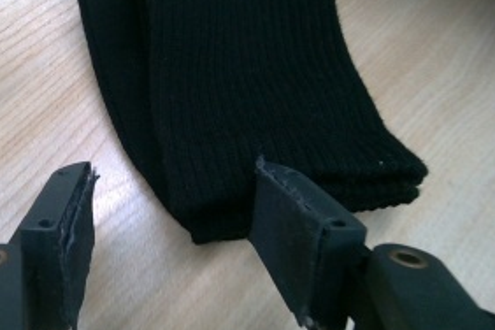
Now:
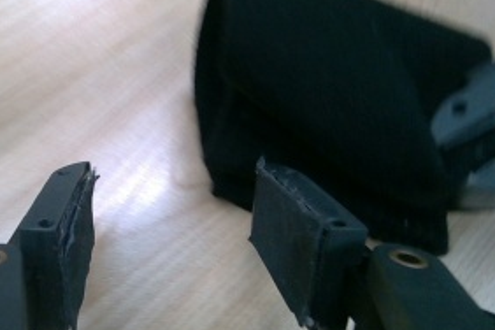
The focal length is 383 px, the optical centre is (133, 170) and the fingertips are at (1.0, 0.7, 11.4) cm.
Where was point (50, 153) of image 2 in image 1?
[9, 131]
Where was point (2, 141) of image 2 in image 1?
out of view
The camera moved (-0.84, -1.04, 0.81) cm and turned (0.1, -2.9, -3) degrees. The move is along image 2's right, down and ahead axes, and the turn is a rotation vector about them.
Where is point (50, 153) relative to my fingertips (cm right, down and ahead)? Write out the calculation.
Same point in image 1: (9, 131)
Lens distortion: small
With the camera's turn undone = (9, 131) rotated by (-0.1, 2.9, 3) degrees = (32, 126)
Disparity in y = 126 - 153 = -27 px
Pixels from centre = 126 - 170 = -44 px
Depth = (focal length * move down - pixels from centre * move ahead) / disparity = (383 * (-1.04) - (-44) * 0.81) / (-27) = (-398.32 - (-35.64)) / (-27) = -362.68 / (-27) = 13.4 cm
Right of the camera = (x - centre x) * depth / focal length = (50 - 133) * 13.4 / 383 = -2.9 cm
Down from the camera = (y - centre y) * depth / focal length = (153 - 170) * 13.4 / 383 = -0.6 cm
Offset = (right, down, depth) - fingertips = (-2.9, -0.6, 13.4) - (1.0, 0.7, 11.4) = (-3.9, -1.3, 2.0) cm
If I closed now, would that point be between the fingertips? no
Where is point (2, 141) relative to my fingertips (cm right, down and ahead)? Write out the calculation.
Same point in image 1: out of view, so can't triangulate
Depth ≈ 13.4 cm
Right of the camera = (x - centre x) * depth / focal length = (2 - 133) * 13.4 / 383 = -4.6 cm
Down from the camera = (y - centre y) * depth / focal length = (141 - 170) * 13.4 / 383 = -1.0 cm
Offset = (right, down, depth) - fingertips = (-4.6, -1.0, 13.4) - (1.0, 0.7, 11.4) = (-5.6, -1.7, 2.0) cm
If I closed now, would that point be between the fingertips? no
